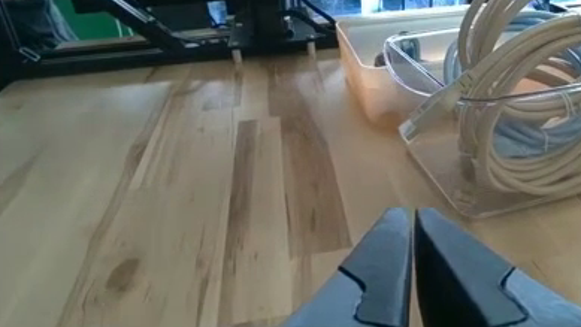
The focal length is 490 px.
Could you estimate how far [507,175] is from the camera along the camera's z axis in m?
0.329

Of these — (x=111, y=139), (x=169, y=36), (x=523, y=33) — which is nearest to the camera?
(x=523, y=33)

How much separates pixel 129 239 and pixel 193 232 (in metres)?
0.047

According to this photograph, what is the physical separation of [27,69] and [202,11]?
47.2 cm

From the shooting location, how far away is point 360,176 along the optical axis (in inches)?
16.35

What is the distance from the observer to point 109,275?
0.352 m

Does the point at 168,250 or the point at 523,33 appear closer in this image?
the point at 523,33

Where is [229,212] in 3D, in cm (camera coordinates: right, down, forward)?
(-4.5, 3.8, 39.5)

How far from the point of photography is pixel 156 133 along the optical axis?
0.534 meters

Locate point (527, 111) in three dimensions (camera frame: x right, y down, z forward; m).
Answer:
(0.161, -0.035, 0.307)

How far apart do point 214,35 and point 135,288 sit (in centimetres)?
53.2

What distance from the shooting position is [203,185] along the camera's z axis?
1.425ft

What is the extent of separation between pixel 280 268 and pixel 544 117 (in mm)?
209

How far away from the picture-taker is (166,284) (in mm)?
336

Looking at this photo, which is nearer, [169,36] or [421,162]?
[421,162]

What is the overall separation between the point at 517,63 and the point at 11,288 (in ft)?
1.178

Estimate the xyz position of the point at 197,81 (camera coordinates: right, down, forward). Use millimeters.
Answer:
(-118, -109, 660)

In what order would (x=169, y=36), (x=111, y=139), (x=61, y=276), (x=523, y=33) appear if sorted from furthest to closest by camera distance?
(x=169, y=36) > (x=111, y=139) > (x=61, y=276) > (x=523, y=33)

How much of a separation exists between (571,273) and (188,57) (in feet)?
1.948

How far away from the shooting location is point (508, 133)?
0.335 m

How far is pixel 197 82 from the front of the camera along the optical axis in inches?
25.77

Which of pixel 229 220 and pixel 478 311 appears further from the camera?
pixel 229 220

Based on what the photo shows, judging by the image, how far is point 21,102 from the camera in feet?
2.154
